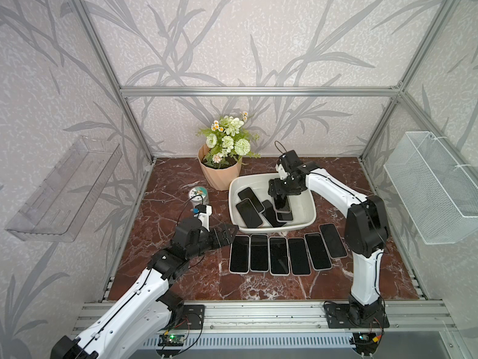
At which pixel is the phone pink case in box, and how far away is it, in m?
(300, 265), 0.854 m
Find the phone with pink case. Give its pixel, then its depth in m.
(240, 246), 0.901 m
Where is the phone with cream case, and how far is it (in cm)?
(279, 250), 88.6 cm
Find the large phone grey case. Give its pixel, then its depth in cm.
(316, 248), 89.6 cm
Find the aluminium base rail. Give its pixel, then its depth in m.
(204, 320), 0.767 m
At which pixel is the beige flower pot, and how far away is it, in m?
(224, 179), 0.988 m
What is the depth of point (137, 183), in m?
1.155
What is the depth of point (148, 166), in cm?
123.6
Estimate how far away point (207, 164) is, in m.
0.963
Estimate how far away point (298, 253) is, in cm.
87.4
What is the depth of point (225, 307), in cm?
78.7
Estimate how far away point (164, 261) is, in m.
0.562
